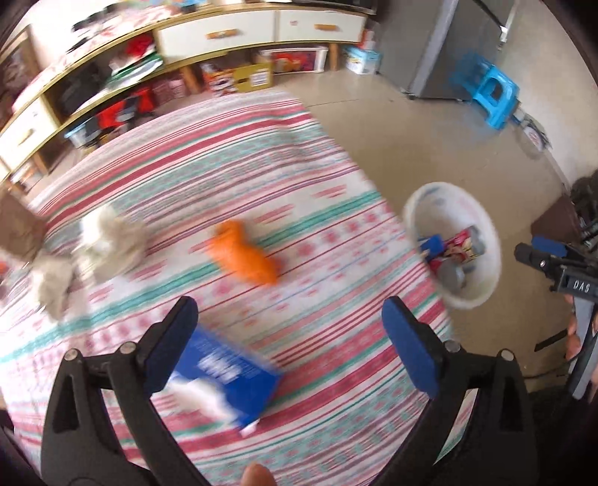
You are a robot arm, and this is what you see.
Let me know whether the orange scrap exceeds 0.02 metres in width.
Yep
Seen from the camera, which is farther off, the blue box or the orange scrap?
I think the orange scrap.
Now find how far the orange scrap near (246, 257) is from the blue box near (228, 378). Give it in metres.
Just about 0.098 metres.
